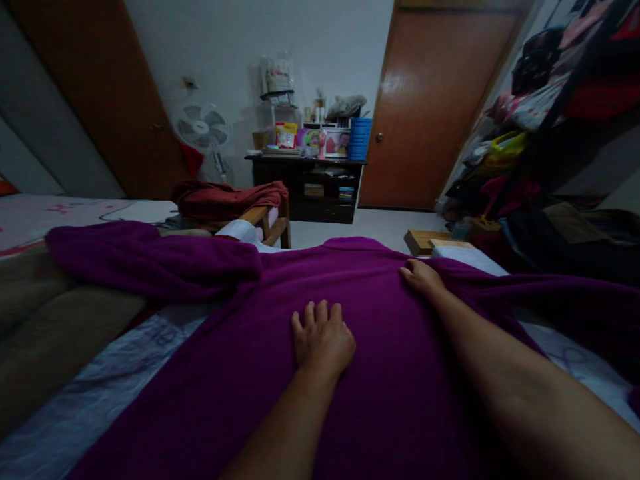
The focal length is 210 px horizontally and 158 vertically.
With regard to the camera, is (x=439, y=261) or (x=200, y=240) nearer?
(x=200, y=240)

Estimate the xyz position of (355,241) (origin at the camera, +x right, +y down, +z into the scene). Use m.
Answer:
(0.104, 0.007, 0.612)

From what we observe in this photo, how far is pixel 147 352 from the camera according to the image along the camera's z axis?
28.9 centimetres

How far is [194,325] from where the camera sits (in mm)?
360

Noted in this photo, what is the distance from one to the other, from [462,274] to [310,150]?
1.522m

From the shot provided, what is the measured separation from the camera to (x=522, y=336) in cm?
30.2

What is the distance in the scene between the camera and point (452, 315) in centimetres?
33.9

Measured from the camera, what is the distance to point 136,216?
95.3 centimetres

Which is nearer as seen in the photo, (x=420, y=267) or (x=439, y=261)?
(x=420, y=267)

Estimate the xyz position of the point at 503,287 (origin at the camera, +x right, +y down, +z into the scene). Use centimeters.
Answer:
(33.2, 11.5, 36.6)

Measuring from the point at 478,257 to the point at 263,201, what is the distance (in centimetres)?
67.9

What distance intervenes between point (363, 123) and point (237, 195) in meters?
1.185

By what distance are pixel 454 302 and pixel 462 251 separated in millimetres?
283

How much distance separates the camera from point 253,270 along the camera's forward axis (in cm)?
41.5

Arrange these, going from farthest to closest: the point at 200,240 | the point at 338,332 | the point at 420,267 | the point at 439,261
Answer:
the point at 439,261
the point at 420,267
the point at 200,240
the point at 338,332

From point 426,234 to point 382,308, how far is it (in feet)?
2.795

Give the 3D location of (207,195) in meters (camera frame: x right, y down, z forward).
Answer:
(-0.357, -0.188, 0.662)

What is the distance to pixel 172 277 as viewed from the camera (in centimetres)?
30.2

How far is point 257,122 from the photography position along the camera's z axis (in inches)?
62.10

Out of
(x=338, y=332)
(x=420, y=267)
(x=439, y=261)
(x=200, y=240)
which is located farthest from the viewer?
(x=439, y=261)

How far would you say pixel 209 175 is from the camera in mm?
2178

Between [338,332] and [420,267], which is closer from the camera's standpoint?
[338,332]

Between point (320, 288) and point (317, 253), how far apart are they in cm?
13.5
